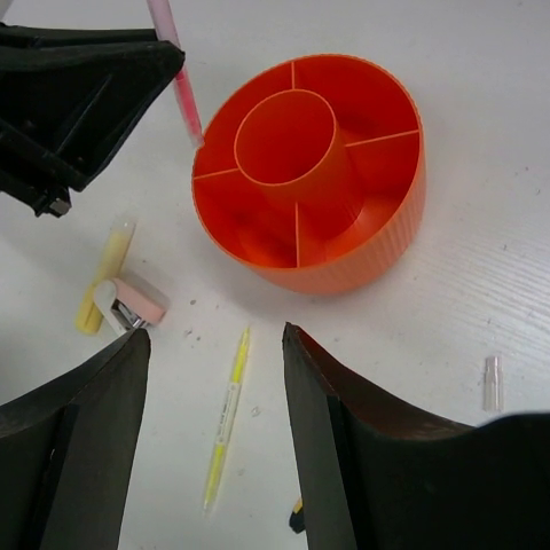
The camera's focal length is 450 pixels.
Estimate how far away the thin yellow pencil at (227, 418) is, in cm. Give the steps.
True span ≈ 14.5 cm
Opposite edges: (206, 511), (248, 327)
Span in the image = √((248 - 206)² + (511 - 327)²) = 189 px
Depth = focal length · true span / span in the image = 450 · 14.5 / 189 = 34.5 cm
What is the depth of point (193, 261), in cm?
40.8
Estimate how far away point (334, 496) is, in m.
0.073
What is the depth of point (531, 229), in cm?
30.2
